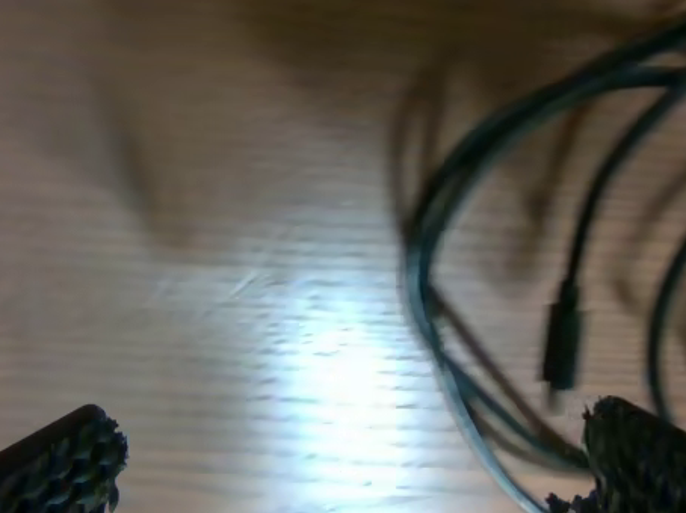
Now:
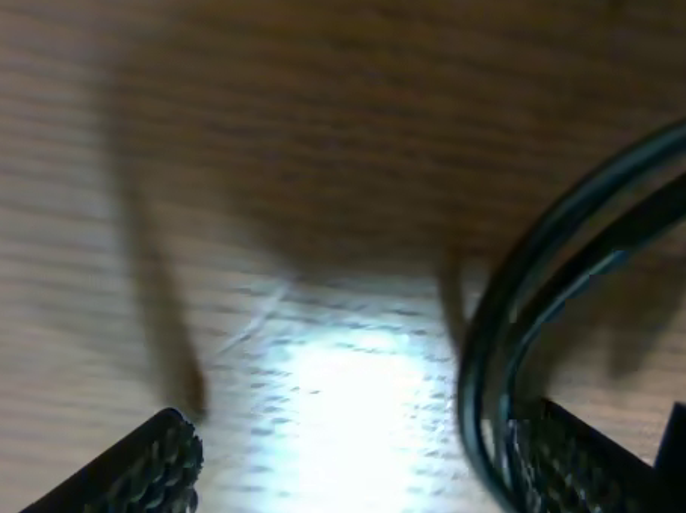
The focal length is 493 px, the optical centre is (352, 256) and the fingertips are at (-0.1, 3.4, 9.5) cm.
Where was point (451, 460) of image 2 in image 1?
[404, 361]
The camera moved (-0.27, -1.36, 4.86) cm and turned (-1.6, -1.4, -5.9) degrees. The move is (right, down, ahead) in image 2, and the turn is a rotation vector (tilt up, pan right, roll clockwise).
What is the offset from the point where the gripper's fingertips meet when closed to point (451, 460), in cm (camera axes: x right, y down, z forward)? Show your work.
In image 1: (404, 361)
Lens distortion: small
With the camera's turn undone = (404, 361) rotated by (1.6, 1.4, 5.9) degrees = (406, 352)
Shift in y = 352 − 460 = -108 px
Pixels from centre = 352 − 256 = 96 px
Depth = (focal length × move down − pixels from centre × move ahead) ÷ shift = (493 × (-1.36) − 96 × 4.86) ÷ (-108) = (-670.48 − 466.56) ÷ (-108) = -1137.04 ÷ (-108) = 10.5 cm
Right of the camera = (x − centre x) × depth ÷ focal length = (451 − 352) × 10.5 ÷ 493 = 2.1 cm
Down from the camera = (y − centre y) × depth ÷ focal length = (460 − 256) × 10.5 ÷ 493 = 4.3 cm
From the fingertips = (right, down, depth) − fingertips = (2.1, 4.3, 10.5) − (-0.1, 3.4, 9.5) = (2.2, 0.9, 1.0) cm
If I closed now, would that point be between the fingertips? maybe
